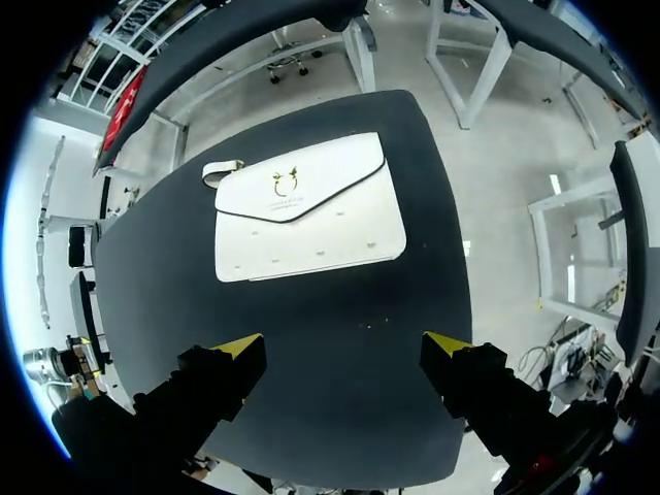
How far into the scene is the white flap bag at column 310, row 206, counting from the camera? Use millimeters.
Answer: 186 millimeters
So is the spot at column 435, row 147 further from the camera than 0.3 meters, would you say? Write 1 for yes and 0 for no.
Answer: 0
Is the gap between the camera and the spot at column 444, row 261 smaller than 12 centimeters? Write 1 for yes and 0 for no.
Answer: 0
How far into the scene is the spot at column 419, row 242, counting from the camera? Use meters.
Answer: 0.233 meters
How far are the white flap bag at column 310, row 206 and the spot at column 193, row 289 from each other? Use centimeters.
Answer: 26.3 centimeters
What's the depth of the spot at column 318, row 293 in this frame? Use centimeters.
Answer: 25.4 centimeters
